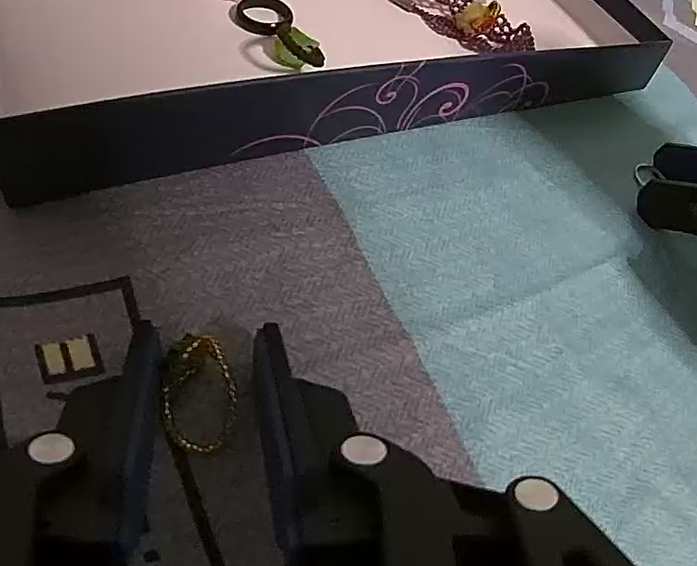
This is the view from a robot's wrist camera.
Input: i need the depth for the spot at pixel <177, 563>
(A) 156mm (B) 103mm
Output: B
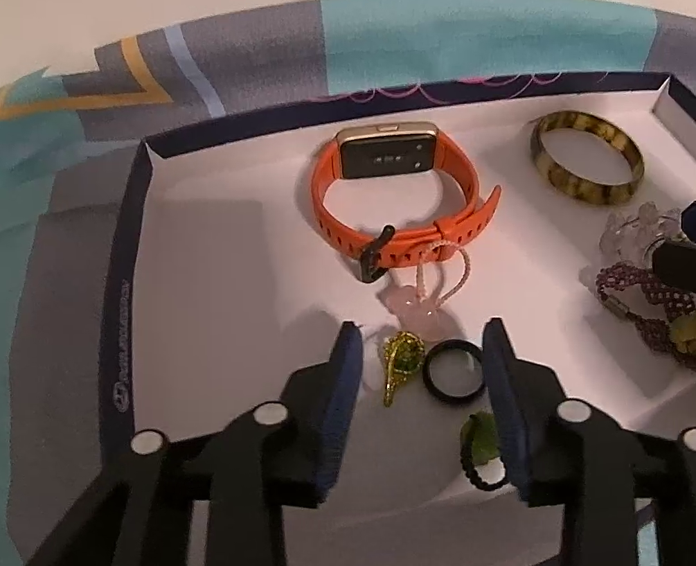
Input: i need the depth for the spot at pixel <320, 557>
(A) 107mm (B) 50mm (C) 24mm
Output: A
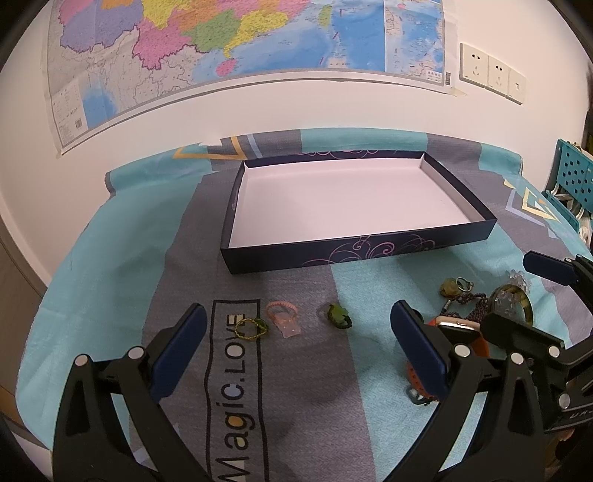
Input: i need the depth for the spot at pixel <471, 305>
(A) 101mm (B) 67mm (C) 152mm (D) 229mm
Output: C
